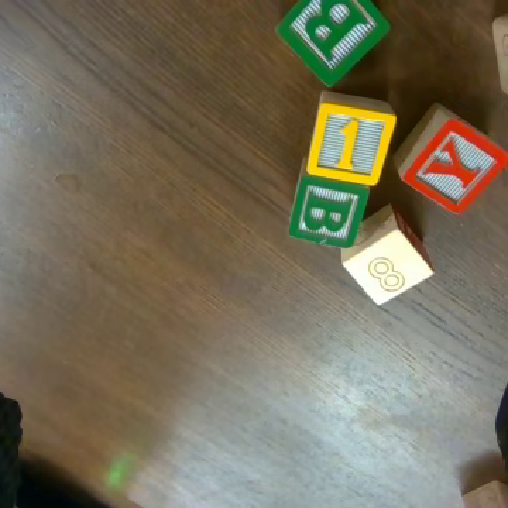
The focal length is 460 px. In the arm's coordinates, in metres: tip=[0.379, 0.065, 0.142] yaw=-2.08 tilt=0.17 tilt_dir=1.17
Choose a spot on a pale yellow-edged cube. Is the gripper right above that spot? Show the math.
Pale yellow-edged cube: pixel (387, 263)
Where the gripper would land: (289, 206)
Error right in the image ≈ 0.045 m
Error up in the image ≈ -0.024 m
Image right, in the arm's axes = (cos(yaw), sin(yaw)) = (cos(-2.08), sin(-2.08)) = (-0.487, -0.873)
Image up, in the arm's axes = (-sin(yaw), cos(yaw)) = (0.873, -0.487)
Move = error right × image right + error up × image up = 0.045 × (-0.487, -0.873) + (-0.024) × (0.873, -0.487) = (-0.043, -0.028) m
Target = tip + move = (0.379, 0.065) + (-0.043, -0.028) = (0.336, 0.037) m
Distance to move = √((-0.043)² + (-0.028)²) = 0.051 m
Lined up (within 0.02 m)? 0.051 ≥ 0.02, so no
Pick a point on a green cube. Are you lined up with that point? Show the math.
Green cube: pixel (330, 199)
Where the gripper would land: (289, 206)
Error right in the image ≈ 0.018 m
Error up in the image ≈ 0.005 m
Image right, in the arm's axes = (cos(yaw), sin(yaw)) = (cos(-2.08), sin(-2.08)) = (-0.487, -0.873)
Image up, in the arm's axes = (-sin(yaw), cos(yaw)) = (0.873, -0.487)
Move = error right × image right + error up × image up = 0.018 × (-0.487, -0.873) + 0.005 × (0.873, -0.487) = (-0.004, -0.018) m
Target = tip + move = (0.379, 0.065) + (-0.004, -0.018) = (0.375, 0.047) m
Distance to move = √((-0.004)² + (-0.018)²) = 0.018 m
Lined up (within 0.02 m)? 0.018 < 0.02, so yes
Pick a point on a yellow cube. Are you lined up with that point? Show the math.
Yellow cube: pixel (354, 119)
Where the gripper would land: (289, 206)
Error right in the image ≈ 0.024 m
Error up in the image ≈ 0.039 m
Image right, in the arm's axes = (cos(yaw), sin(yaw)) = (cos(-2.08), sin(-2.08)) = (-0.487, -0.873)
Image up, in the arm's axes = (-sin(yaw), cos(yaw)) = (0.873, -0.487)
Move = error right × image right + error up × image up = 0.024 × (-0.487, -0.873) + 0.039 × (0.873, -0.487) = (0.022, -0.040) m
Target = tip + move = (0.379, 0.065) + (0.022, -0.040) = (0.401, 0.025) m
Distance to move = √(0.022² + (-0.040)²) = 0.046 m
Lined up (within 0.02 m)? 0.046 ≥ 0.02, so no
